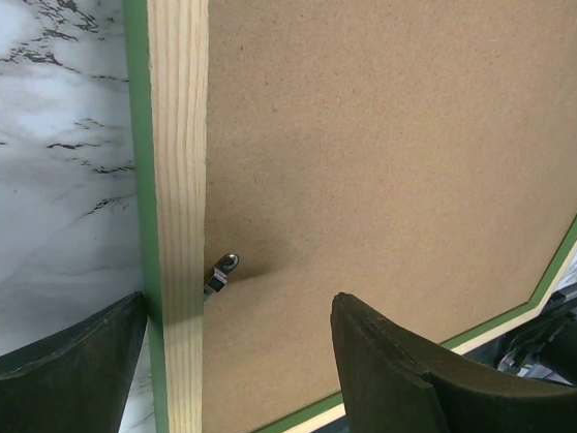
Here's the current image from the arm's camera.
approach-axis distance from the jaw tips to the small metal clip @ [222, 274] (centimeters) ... 1.1
